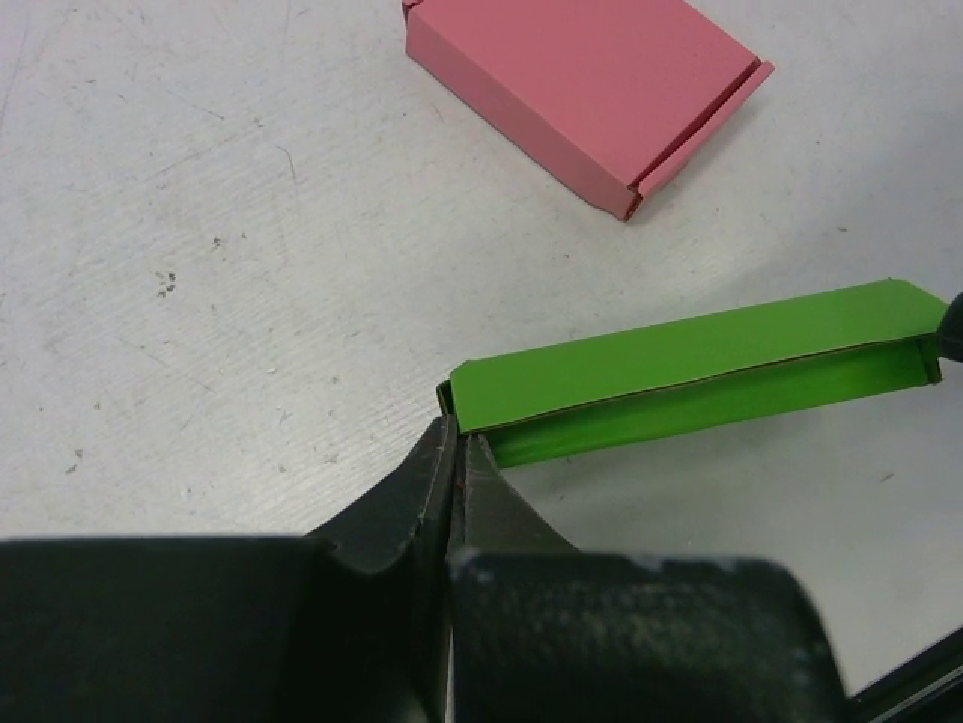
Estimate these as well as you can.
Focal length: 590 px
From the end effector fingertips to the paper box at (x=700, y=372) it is 6.1cm.
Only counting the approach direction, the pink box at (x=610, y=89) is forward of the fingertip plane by 15.1cm.
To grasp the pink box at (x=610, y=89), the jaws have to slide right.
